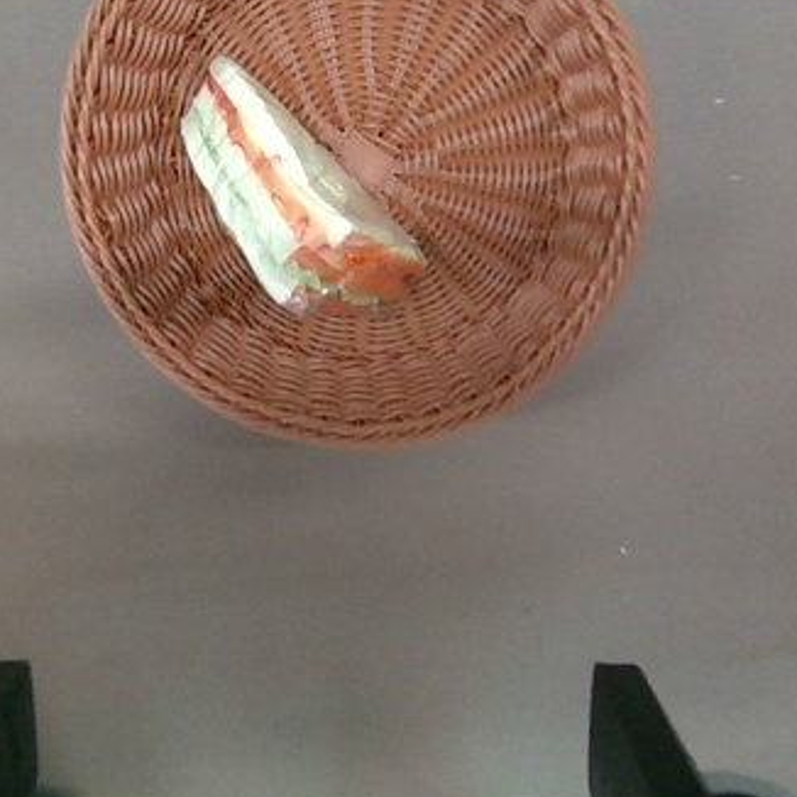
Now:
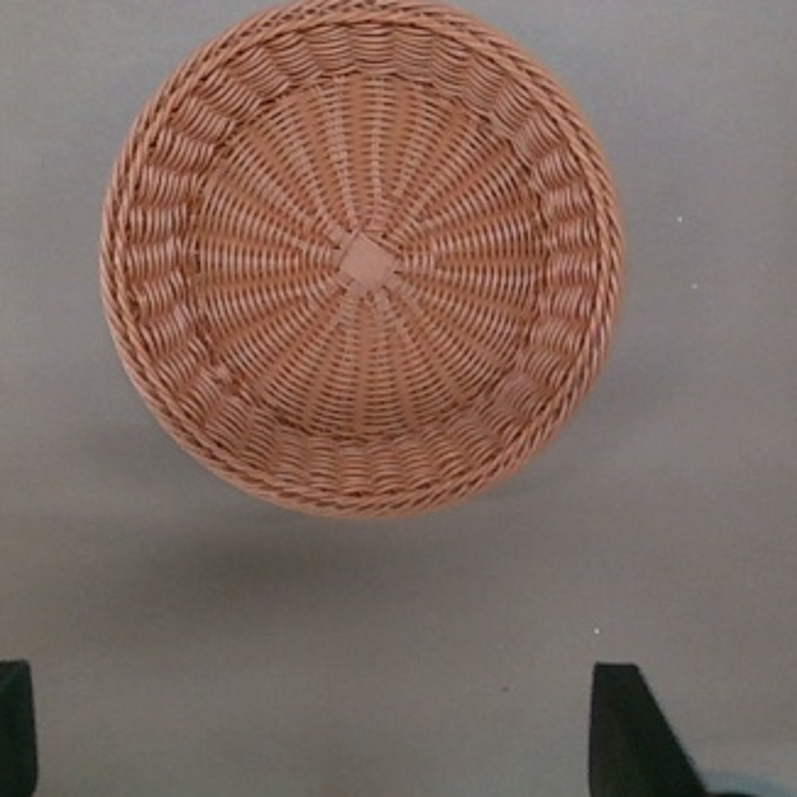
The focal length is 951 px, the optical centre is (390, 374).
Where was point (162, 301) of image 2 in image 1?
[137, 218]
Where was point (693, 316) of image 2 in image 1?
[732, 212]
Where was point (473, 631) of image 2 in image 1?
[491, 554]
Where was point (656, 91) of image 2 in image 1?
out of view
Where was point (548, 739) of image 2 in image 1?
[573, 659]
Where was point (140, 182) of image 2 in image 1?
[100, 84]
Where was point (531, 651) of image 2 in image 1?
[554, 572]
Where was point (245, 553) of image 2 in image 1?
[248, 480]
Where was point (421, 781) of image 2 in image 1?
[442, 701]
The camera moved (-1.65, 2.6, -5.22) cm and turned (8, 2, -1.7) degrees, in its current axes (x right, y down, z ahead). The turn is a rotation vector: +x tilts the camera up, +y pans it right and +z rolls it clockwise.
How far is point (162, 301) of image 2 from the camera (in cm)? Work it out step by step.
In image 1: (137, 218)
Lens distortion: small
With the camera's turn undone = (137, 218) rotated by (-8, -2, 1.7) degrees = (108, 343)
Parallax in x = 108 - 162 = -54 px
Pixels from centre = 108 - 390 = -282 px
Depth = (focal length × move right - pixels from centre × move ahead) / parallax = (951 × (-1.65) - (-282) × (-5.22)) / (-54) = (-1569.15 - 1472.04) / (-54) = -3041.19 / (-54) = 56.3 cm
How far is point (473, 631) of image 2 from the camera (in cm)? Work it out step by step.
In image 1: (491, 554)
Lens distortion: small
With the camera's turn undone = (491, 554) rotated by (-8, -2, 1.7) degrees = (453, 698)
Parallax in y = 698 - 631 = 67 px
Pixels from centre = 698 - 374 = 324 px
Depth = (focal length × move down - pixels from centre × move ahead) / parallax = (951 × 2.6 - 324 × (-5.22)) / 67 = (2472.6 - (-1691.28)) / 67 = 4163.88 / 67 = 62.1 cm
